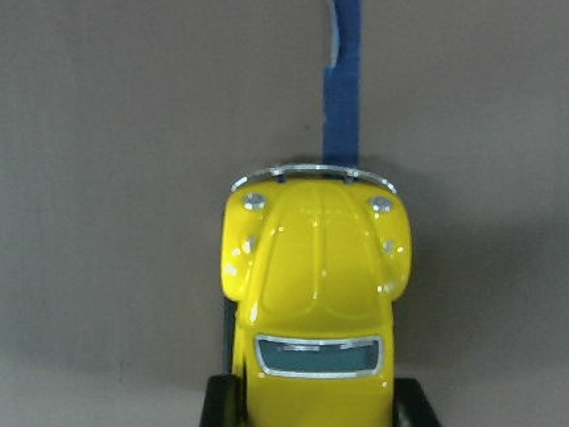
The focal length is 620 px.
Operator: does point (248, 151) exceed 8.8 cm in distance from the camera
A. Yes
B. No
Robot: A. Yes
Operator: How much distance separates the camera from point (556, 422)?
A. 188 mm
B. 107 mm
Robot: A. 188 mm
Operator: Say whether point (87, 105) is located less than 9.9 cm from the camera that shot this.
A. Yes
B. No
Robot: B. No
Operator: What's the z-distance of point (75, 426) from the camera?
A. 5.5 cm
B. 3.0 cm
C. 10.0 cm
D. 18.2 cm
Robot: D. 18.2 cm
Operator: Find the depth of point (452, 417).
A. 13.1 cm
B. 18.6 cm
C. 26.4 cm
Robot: B. 18.6 cm
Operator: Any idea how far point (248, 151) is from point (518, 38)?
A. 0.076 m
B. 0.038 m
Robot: A. 0.076 m
